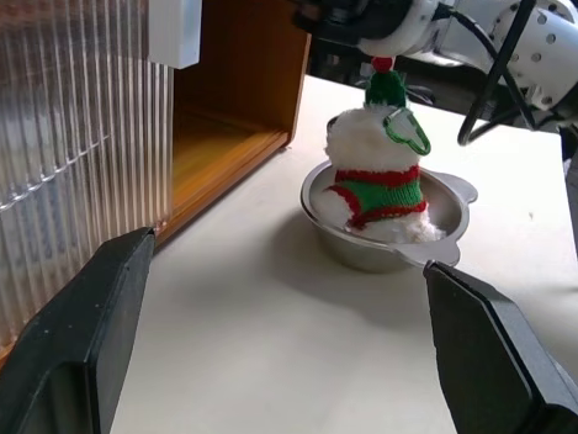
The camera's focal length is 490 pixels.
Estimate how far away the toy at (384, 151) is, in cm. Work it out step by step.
Physical size ≈ 6.7 cm
Endpoints: (330, 160), (429, 145)
Size in the image = √((429 − 330)² + (160 − 145)²) = 100 px
Depth = focal length × physical size / size in the image = 490 × 6.7 / 100 = 32.8 cm
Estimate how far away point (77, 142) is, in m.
0.223
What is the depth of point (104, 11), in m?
0.211
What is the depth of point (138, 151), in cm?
26.9
